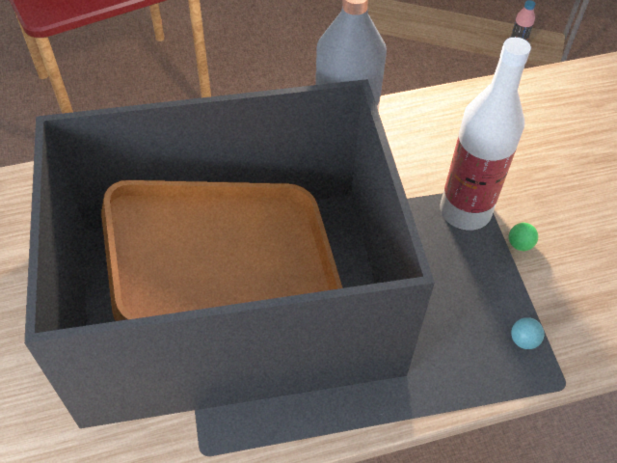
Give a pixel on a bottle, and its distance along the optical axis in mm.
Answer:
[486,144], 903 mm

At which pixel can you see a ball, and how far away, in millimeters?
[523, 236], 997 millimeters

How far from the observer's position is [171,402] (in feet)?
2.795

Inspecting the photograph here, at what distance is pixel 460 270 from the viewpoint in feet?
3.298

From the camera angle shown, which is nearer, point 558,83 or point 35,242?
point 35,242

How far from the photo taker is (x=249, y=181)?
1.010 meters

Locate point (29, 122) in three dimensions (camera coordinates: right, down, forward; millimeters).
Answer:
(-809, -317, 2121)

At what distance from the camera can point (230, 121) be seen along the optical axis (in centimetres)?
90.9

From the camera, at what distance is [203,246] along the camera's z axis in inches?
35.02

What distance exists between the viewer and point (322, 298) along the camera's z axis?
0.721 metres

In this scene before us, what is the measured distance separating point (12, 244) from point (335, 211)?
0.457 meters

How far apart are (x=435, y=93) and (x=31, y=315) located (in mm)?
762

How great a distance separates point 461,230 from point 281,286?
0.993ft

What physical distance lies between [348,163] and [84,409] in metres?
0.468

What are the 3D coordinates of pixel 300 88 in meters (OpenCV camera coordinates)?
(-0.010, -0.175, 0.894)

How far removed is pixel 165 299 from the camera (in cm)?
82.9

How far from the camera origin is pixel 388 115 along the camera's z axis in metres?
1.179

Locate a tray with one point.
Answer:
(211, 245)

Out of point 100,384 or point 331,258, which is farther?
point 331,258

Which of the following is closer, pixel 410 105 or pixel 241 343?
pixel 241 343
